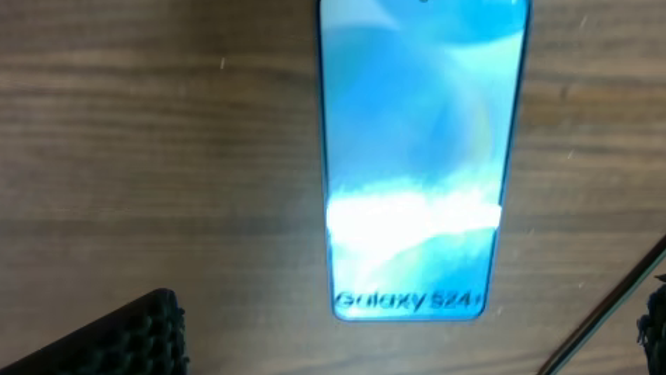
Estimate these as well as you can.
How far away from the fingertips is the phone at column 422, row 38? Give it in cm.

10.0

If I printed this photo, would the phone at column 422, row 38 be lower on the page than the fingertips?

no

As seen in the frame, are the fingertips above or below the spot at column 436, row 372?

above

